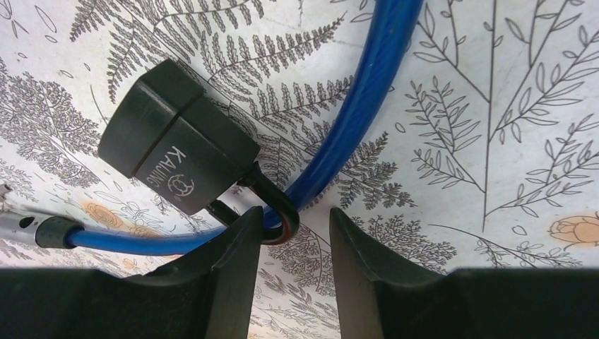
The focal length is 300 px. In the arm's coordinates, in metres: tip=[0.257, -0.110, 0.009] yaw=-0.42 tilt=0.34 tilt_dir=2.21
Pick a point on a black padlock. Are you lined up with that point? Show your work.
Black padlock: at (176, 148)
Spot straight below the gripper: (296, 210)
Error right in the image ~ -0.037 m
Error up in the image ~ 0.046 m
Image right, in the arm's axes = (cos(yaw), sin(yaw)) = (cos(-0.42), sin(-0.42)) = (0.913, -0.408)
Image up, in the arm's axes = (-sin(yaw), cos(yaw)) = (0.408, 0.913)
Move = error right * image right + error up * image up = -0.037 * (0.913, -0.408) + 0.046 * (0.408, 0.913) = (-0.015, 0.057) m
New position = tip + move = (0.257, -0.110) + (-0.015, 0.057) = (0.242, -0.053) m
Distance to move = sqrt((-0.015)**2 + 0.057**2) = 0.059 m
Lined up (within 0.02 m)? 0.059 >= 0.02, so no
